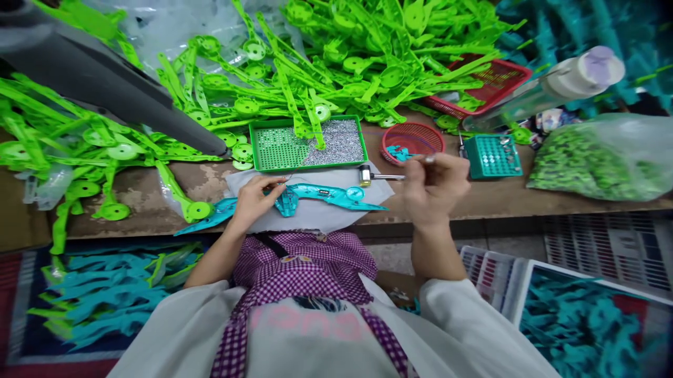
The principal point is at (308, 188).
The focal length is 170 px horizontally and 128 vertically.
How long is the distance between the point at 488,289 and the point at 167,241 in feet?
5.09

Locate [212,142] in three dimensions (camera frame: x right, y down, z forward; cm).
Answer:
(-12.0, -7.6, 21.0)

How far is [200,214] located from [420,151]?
531mm

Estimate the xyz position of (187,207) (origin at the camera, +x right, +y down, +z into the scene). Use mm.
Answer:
(-248, 52, 343)

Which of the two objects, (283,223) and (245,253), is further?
(245,253)

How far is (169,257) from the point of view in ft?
2.35

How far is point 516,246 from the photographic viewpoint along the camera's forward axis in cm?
121.7

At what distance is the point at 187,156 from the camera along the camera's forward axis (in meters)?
0.37

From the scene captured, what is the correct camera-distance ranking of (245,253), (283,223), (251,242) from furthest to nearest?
1. (251,242)
2. (245,253)
3. (283,223)

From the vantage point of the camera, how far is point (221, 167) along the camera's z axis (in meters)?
0.39

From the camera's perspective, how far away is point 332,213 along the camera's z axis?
14.57 inches

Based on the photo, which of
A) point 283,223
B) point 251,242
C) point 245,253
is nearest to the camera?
point 283,223

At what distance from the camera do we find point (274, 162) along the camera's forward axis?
0.38 m

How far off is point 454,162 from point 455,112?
0.38 metres

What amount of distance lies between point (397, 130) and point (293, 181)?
302mm

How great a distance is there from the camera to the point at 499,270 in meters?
0.82

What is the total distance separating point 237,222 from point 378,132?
16.38 inches

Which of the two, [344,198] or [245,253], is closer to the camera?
[344,198]

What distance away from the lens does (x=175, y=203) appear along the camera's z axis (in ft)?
1.14

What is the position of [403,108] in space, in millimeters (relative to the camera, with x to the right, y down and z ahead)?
(249, -276, 436)

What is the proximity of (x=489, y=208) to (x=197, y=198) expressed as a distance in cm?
69.5

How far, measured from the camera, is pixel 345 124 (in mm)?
385
